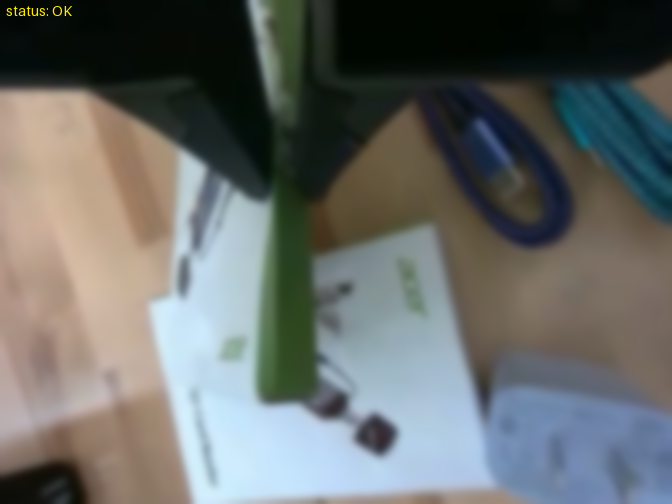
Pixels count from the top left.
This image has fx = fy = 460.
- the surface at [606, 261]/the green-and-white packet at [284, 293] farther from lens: The surface at [606, 261].
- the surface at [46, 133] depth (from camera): 22.5 cm.
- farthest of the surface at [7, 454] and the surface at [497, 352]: The surface at [7, 454].
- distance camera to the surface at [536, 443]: 11.1 cm.
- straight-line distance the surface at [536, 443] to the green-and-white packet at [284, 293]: 7.3 cm.
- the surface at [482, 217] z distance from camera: 15.7 cm.
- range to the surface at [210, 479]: 17.3 cm.
